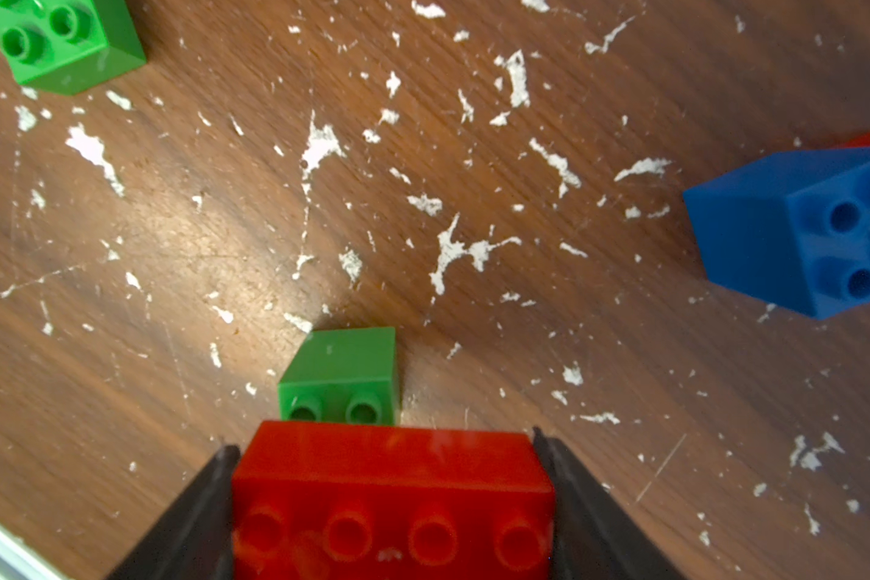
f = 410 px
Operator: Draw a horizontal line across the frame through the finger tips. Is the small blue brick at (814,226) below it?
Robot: no
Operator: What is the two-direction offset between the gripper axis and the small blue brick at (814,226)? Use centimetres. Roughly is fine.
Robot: 10 to the right; 5 up
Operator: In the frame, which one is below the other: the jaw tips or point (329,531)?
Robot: point (329,531)
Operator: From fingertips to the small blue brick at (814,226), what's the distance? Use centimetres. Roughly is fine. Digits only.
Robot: 12
